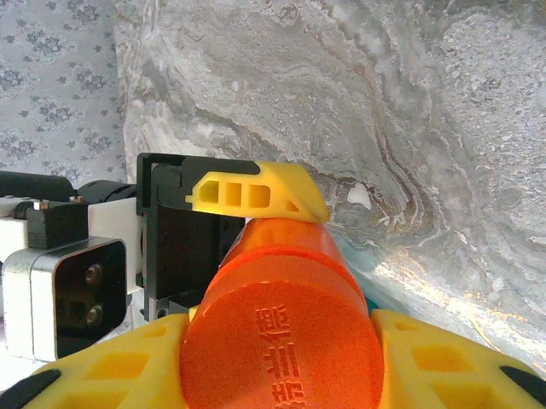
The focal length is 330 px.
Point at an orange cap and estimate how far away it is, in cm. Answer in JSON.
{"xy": [281, 336], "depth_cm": 7.5}
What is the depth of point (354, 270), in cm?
27.2
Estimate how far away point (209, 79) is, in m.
0.377
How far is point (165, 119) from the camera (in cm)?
48.0
